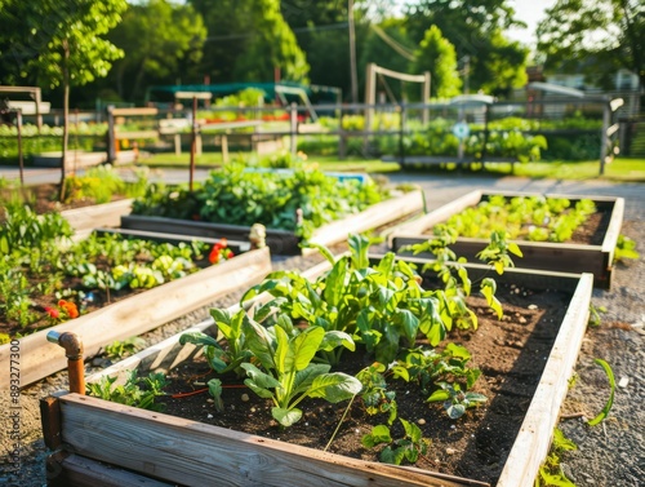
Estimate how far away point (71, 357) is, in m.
2.57
